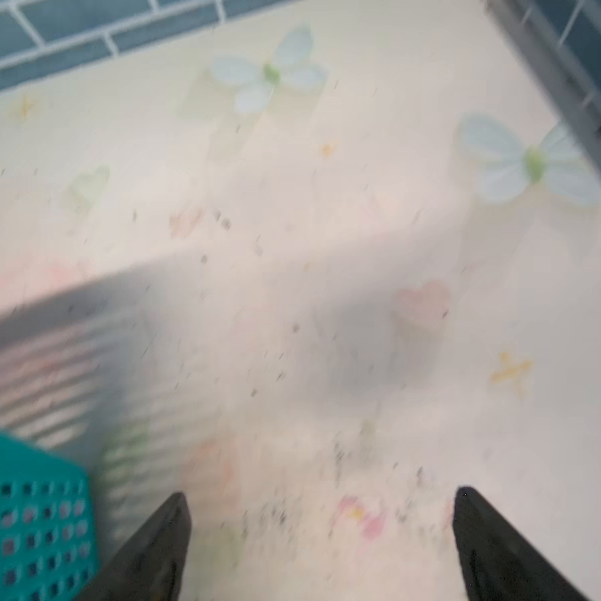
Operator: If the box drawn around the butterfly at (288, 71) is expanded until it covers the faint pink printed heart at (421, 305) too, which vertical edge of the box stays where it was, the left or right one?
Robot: left
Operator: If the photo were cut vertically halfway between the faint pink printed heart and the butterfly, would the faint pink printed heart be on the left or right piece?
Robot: right
